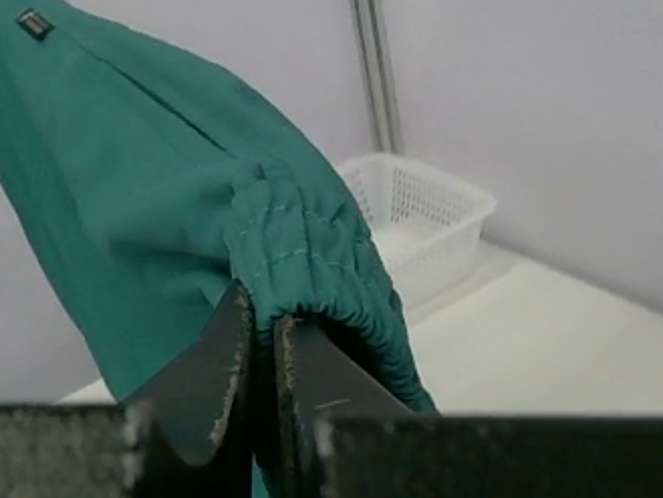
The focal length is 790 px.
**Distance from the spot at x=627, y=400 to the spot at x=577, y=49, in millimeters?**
356

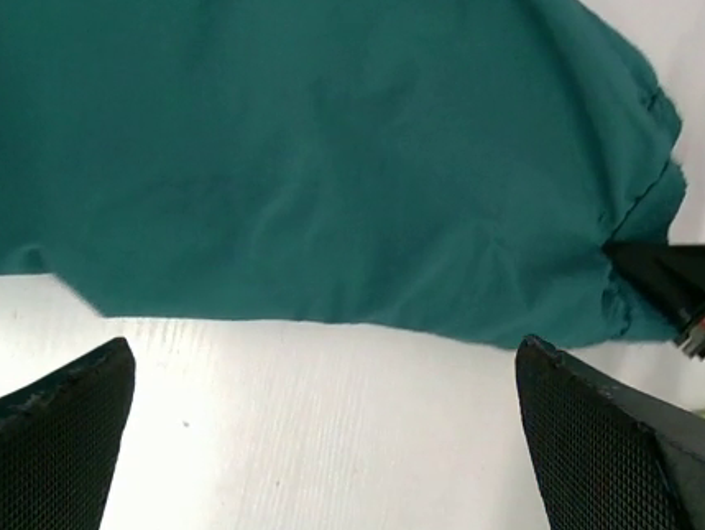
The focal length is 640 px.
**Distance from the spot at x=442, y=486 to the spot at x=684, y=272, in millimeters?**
218

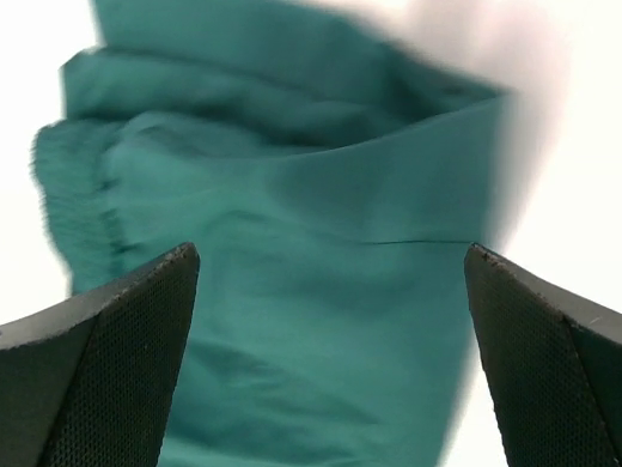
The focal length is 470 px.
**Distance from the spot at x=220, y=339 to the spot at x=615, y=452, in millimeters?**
239

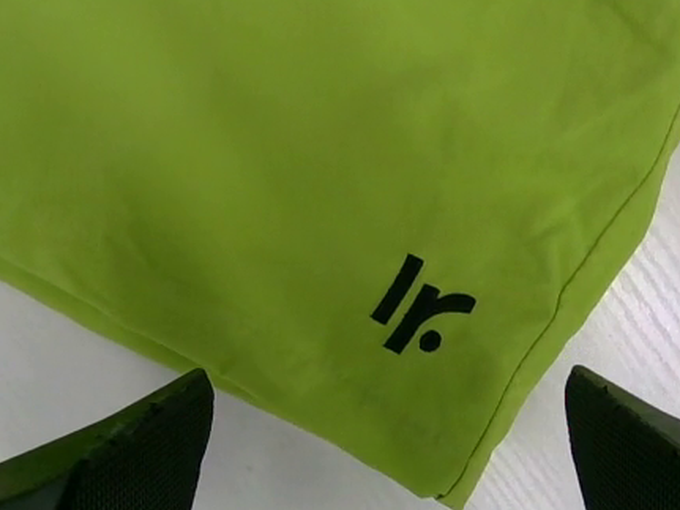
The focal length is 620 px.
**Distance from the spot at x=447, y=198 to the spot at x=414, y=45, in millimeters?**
50

